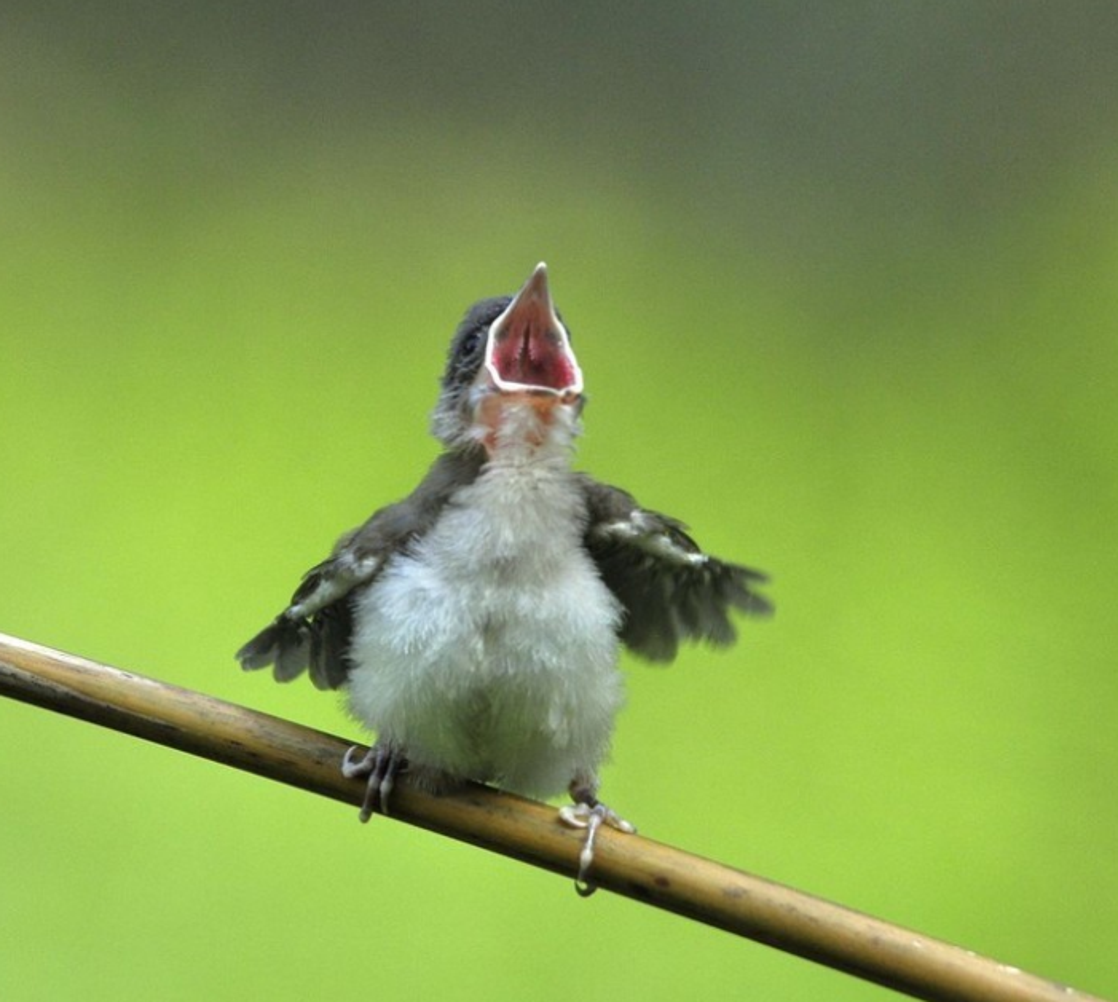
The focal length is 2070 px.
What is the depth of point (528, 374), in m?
0.314
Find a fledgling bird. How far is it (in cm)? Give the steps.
Pixel: (501, 589)
Opposite edges: (448, 785), (544, 268)
Apparent size = √((544 − 448)² + (785 − 268)²) = 526 px
Actual size ≈ 8.0 cm
Distance from the camera = focal length × actual size / apparent size = 2070 × 8.0 / 526 = 31.5 cm
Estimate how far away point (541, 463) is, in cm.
31.7
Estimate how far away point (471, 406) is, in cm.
31.8
